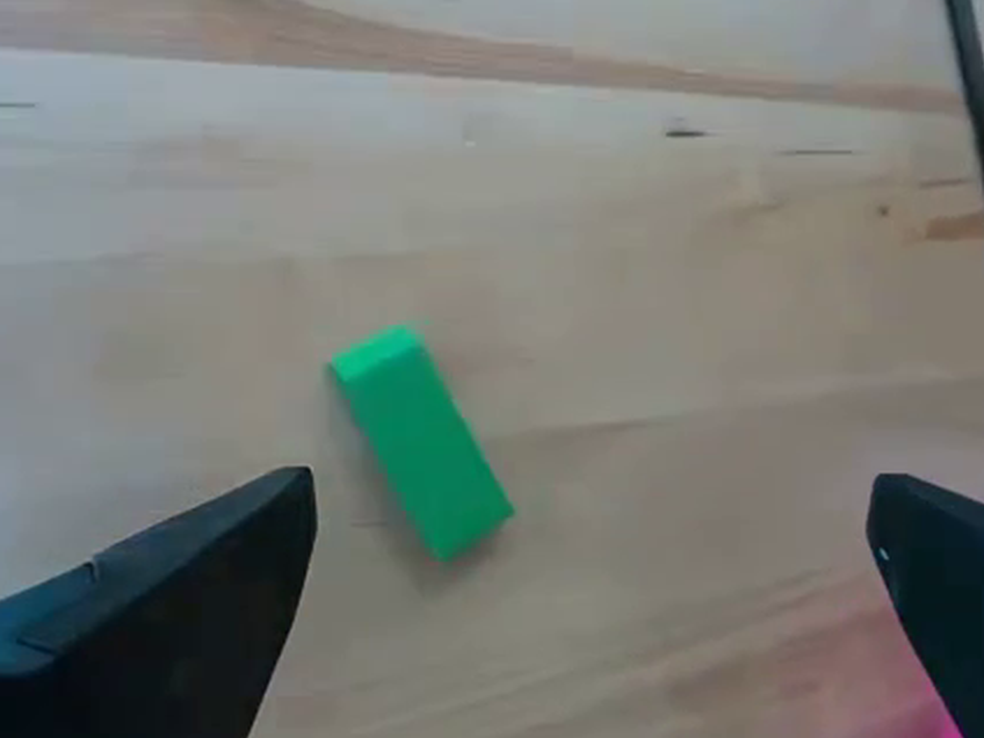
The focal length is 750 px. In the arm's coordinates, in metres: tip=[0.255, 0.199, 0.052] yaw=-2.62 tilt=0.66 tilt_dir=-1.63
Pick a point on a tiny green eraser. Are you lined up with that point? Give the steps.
Tiny green eraser: at (446, 486)
Going straight down, the gripper lands at: (482, 514)
Gap right in the image ~ -0.008 m
Gap up in the image ~ 0.006 m
Image right, in the arm's axes = (cos(yaw), sin(yaw)) = (cos(-2.62), sin(-2.62)) = (-0.867, -0.498)
Image up, in the arm's axes = (-sin(yaw), cos(yaw)) = (0.498, -0.867)
Move = gap right * image right + gap up * image up = -0.008 * (-0.867, -0.498) + 0.006 * (0.498, -0.867) = (0.010, -0.001) m
New position = tip + move = (0.255, 0.199) + (0.010, -0.001) = (0.265, 0.198) m
Length of the move = sqrt(0.010**2 + (-0.001)**2) = 0.010 m
Lined up (within 0.02 m)? 0.010 < 0.02, so yes
